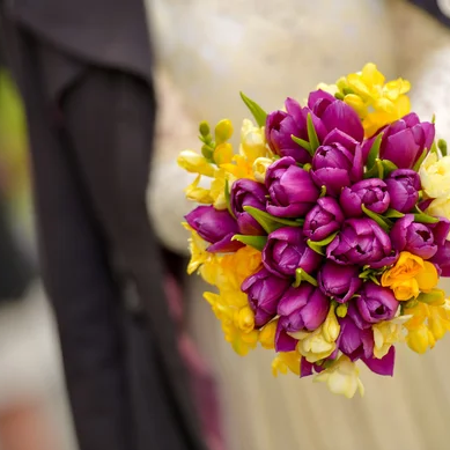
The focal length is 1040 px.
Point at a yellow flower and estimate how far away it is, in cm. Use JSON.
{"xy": [375, 97], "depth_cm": 81.4}
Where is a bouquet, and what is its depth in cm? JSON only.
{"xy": [331, 230], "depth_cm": 78.0}
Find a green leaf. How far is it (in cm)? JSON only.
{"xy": [270, 220], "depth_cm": 79.3}
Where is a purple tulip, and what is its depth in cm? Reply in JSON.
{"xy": [361, 244], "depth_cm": 76.7}
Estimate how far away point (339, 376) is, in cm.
82.0
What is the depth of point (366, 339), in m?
0.802
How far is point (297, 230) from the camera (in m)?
0.788
